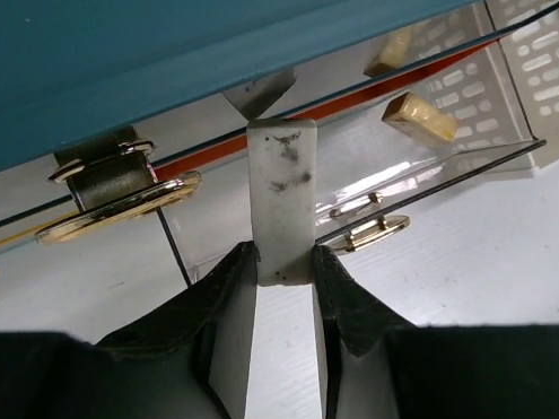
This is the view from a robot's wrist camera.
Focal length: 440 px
### How long is the small tan block seen at (420, 116) from one end to the other?
Along its longest axis, the small tan block seen at (420, 116) measures 36 millimeters.

### How wide should I open the fingers to get around the small tan block seen at (420, 116)?
The small tan block seen at (420, 116) is roughly 18 millimeters across.

### Which one is less deep in the scene, the small tan block seen at (420, 116) or the drawer seen at (433, 171)?
Between the drawer seen at (433, 171) and the small tan block seen at (420, 116), the nearer to the camera turns out to be the small tan block.

